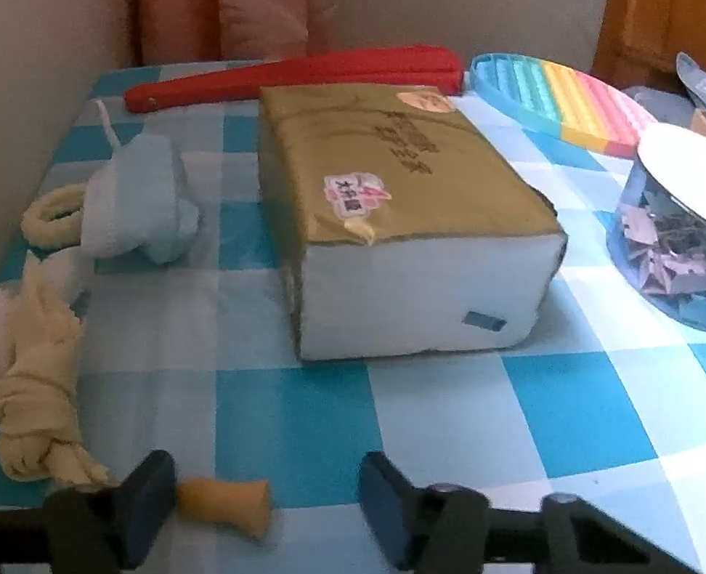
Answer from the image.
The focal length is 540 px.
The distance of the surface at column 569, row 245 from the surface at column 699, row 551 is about 175 mm.
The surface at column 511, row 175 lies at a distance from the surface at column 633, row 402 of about 106 mm.
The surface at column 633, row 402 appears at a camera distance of 204 mm.
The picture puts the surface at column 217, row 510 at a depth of 142 mm.
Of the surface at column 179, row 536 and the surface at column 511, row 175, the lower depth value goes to the surface at column 179, row 536.
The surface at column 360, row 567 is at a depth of 142 mm.
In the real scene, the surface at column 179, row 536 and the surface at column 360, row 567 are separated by 55 mm, point to point.
